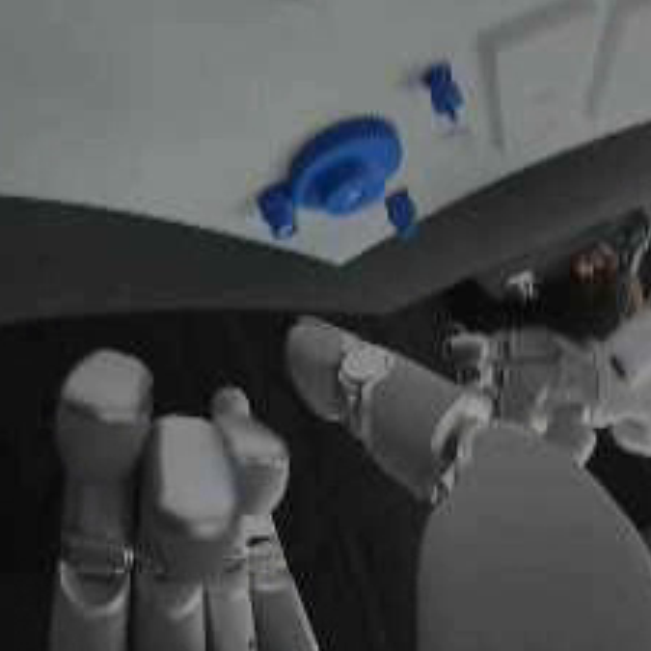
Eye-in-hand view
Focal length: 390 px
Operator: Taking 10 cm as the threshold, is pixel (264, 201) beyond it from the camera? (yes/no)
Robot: yes
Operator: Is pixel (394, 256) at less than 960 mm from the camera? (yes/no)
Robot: yes
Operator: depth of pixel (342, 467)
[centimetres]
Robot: Somewhere near 92.3 cm.
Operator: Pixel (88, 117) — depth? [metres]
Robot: Roughly 0.118 m.
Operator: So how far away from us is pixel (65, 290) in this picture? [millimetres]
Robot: 217 mm or so.
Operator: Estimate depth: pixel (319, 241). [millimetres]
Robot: About 316 mm.
